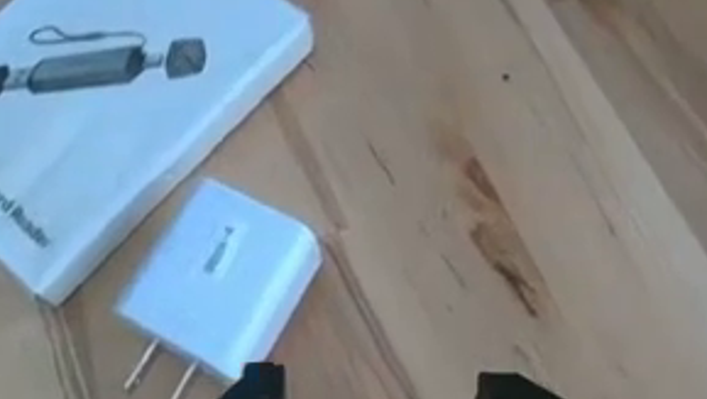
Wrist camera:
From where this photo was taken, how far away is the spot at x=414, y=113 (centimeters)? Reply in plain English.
The depth of the spot at x=414, y=113 is 25.1 centimeters.
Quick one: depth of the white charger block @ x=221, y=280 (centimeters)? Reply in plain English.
The white charger block @ x=221, y=280 appears at a camera distance of 20.4 centimeters.
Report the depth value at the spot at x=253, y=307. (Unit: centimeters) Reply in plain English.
The range from the camera to the spot at x=253, y=307 is 20.2 centimeters.
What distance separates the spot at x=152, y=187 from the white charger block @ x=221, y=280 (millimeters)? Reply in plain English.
In the real scene, the spot at x=152, y=187 and the white charger block @ x=221, y=280 are separated by 46 millimeters, point to point.
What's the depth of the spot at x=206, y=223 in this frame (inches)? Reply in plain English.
The spot at x=206, y=223 sits 8.3 inches from the camera.
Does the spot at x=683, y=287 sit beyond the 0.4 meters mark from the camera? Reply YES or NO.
NO.
